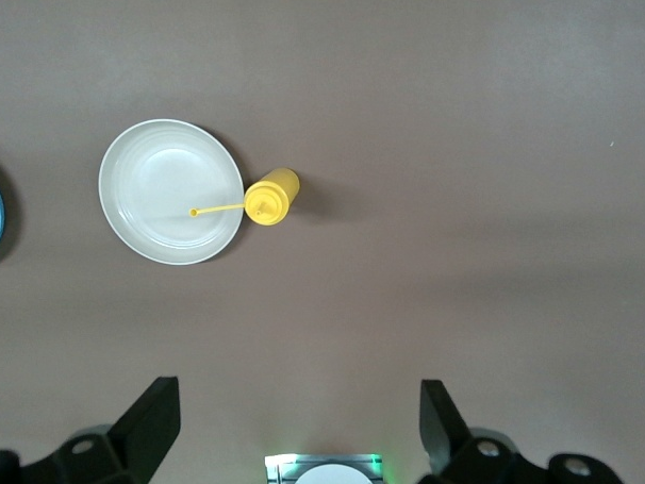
How far does pixel (x=80, y=267) lie from the point of view of this shot?
Options: 11.6 in | 24.4 in
24.4 in

distance pixel (x=80, y=267) and pixel (x=512, y=135)
Options: 39.2 in | 25.4 in
25.4 in

Pixel (x=237, y=4) — depth?
Options: 20.0 in | 36.6 in
20.0 in

